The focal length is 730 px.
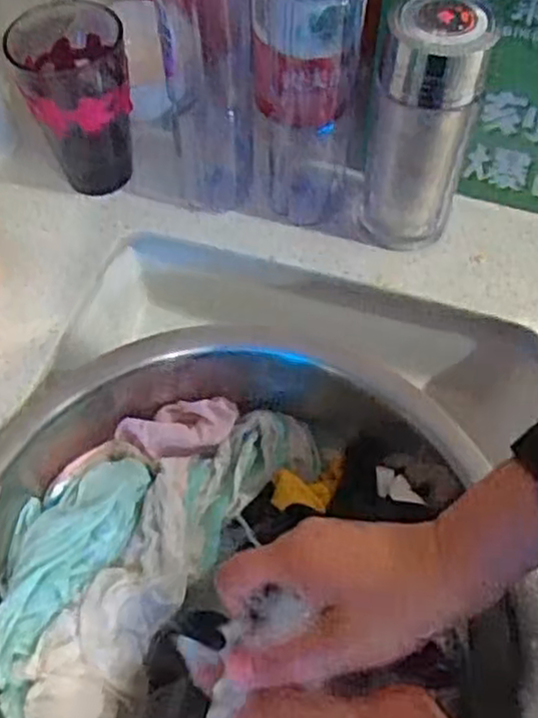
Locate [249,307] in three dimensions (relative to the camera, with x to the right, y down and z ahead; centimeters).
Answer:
(-1.6, -4.5, 61.8)

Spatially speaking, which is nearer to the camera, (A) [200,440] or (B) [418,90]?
(B) [418,90]

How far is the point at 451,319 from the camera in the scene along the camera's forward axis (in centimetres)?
56.0

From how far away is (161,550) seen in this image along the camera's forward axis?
19.50 inches

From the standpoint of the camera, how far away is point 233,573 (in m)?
0.372

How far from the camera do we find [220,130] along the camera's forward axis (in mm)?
537

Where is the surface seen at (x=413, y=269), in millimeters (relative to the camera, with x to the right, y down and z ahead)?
(111, -70, 558)

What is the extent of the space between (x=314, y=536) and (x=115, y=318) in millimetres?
308

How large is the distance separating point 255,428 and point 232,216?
0.565 feet

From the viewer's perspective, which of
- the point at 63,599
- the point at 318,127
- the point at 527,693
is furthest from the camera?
the point at 318,127

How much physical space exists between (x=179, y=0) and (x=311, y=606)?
361 millimetres

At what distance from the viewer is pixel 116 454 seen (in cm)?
53.2

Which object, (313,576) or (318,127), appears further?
(318,127)

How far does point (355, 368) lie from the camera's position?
1.714 ft

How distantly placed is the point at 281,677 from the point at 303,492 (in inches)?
7.49

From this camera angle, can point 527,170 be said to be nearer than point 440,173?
No

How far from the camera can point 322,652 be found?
1.119ft

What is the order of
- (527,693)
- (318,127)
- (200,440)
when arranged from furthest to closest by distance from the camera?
(318,127) > (200,440) > (527,693)

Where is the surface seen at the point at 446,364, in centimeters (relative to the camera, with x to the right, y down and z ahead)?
(14.3, 0.3, 59.5)

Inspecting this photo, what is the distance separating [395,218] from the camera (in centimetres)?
54.5

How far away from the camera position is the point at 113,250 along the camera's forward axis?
0.579 metres

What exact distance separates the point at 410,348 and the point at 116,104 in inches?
11.89

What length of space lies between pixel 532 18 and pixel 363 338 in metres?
0.273
